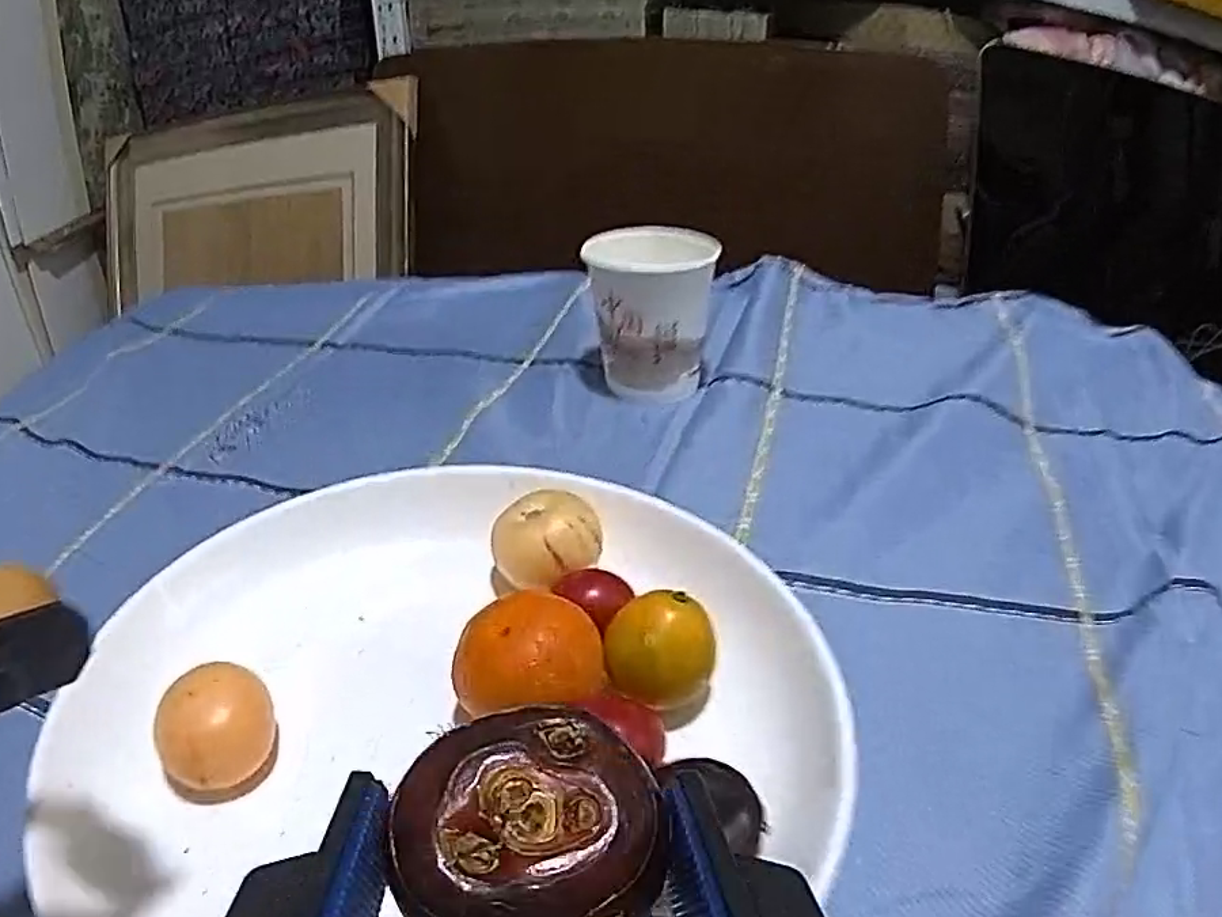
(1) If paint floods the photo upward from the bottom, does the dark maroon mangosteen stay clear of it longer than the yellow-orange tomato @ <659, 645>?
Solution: no
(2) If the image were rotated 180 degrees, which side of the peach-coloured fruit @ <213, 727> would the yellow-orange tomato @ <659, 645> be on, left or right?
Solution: left
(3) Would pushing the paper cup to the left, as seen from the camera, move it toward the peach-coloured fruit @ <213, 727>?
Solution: yes
